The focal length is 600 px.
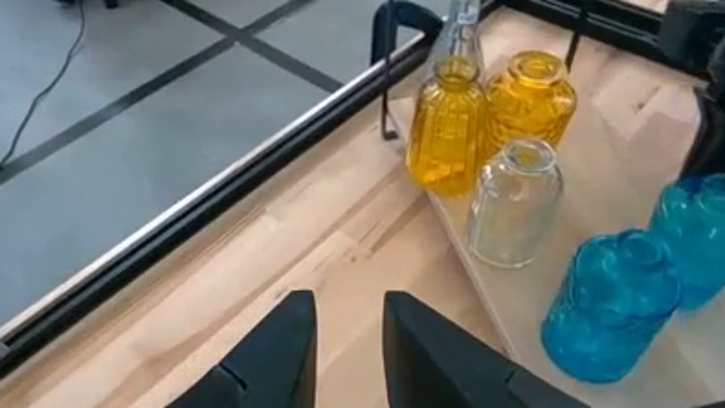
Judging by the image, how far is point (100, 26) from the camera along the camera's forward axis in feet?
7.677

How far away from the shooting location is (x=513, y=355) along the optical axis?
0.429 metres

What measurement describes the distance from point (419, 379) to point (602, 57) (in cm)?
75.0

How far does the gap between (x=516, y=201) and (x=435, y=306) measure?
12.3cm

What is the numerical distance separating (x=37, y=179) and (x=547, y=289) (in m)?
1.734

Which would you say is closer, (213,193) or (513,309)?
(513,309)

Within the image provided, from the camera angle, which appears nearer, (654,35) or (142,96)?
(654,35)

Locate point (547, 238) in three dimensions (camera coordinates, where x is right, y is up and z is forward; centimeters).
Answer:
(14.8, -2.8, 49.8)

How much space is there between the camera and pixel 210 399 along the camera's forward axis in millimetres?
63

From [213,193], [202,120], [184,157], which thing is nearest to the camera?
[213,193]

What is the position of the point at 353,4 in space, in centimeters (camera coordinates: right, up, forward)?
(-4.4, 82.2, 247.7)

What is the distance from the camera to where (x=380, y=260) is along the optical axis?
1.752 ft

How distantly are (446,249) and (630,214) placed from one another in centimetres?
15.3

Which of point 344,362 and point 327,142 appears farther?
point 327,142

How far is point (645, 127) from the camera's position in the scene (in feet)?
2.175

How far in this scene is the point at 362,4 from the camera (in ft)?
8.131

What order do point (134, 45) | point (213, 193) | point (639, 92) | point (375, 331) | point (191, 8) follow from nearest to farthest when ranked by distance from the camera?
point (375, 331), point (213, 193), point (639, 92), point (134, 45), point (191, 8)

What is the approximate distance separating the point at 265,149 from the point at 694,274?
1.281 feet

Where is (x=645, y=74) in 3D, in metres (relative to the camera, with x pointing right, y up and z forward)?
(0.327, 0.151, 0.730)

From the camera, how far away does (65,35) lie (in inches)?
90.43

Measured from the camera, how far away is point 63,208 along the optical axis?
1.674 metres

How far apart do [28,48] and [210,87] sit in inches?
32.36

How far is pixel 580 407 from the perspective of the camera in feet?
0.223
